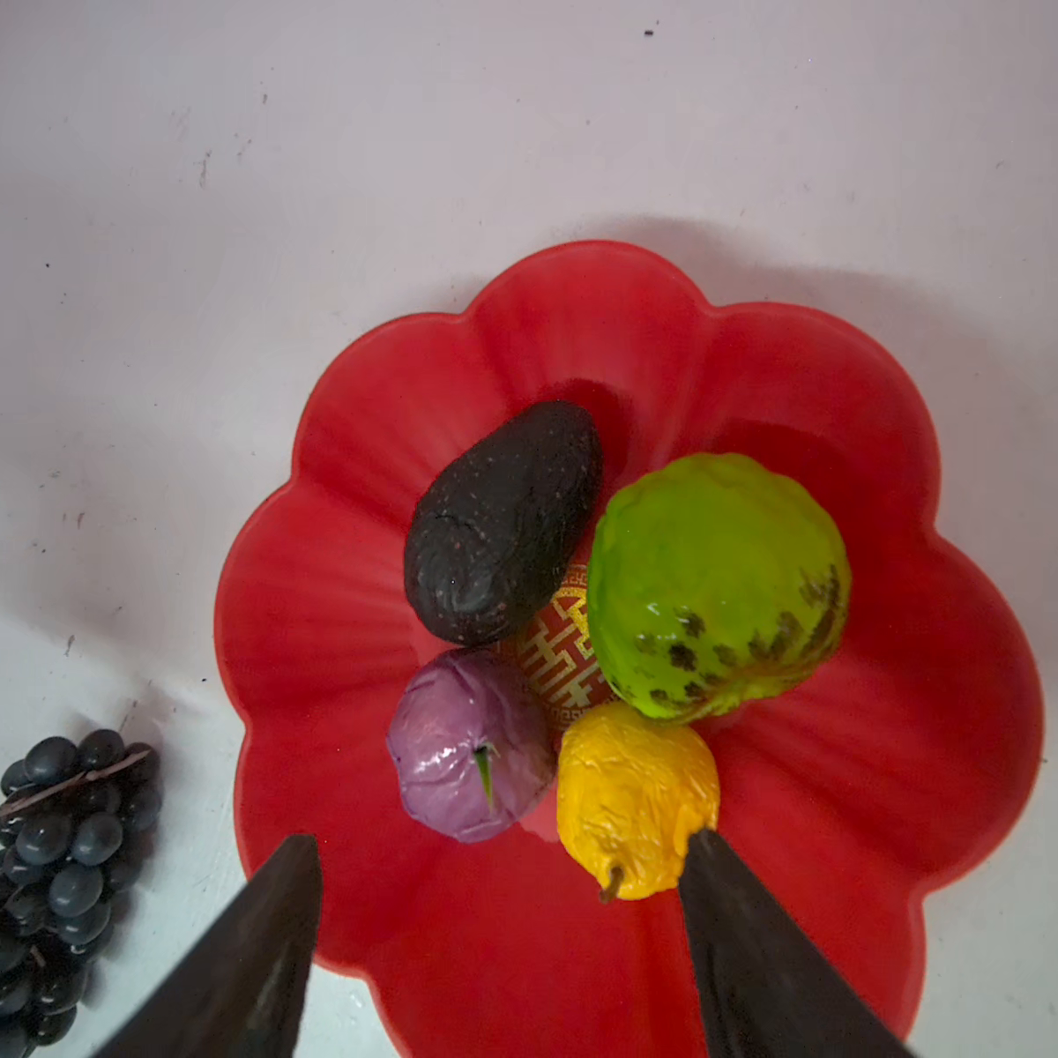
To grasp the purple ball at pixel 467,761, the gripper must open about 5cm.
Weighing the blackish avocado at pixel 505,523 against the lime-green lumpy fruit at pixel 714,587 for camera distance, the nearer is the lime-green lumpy fruit.
From the lens, the yellow-orange fruit at pixel 633,796 is about 17cm away.
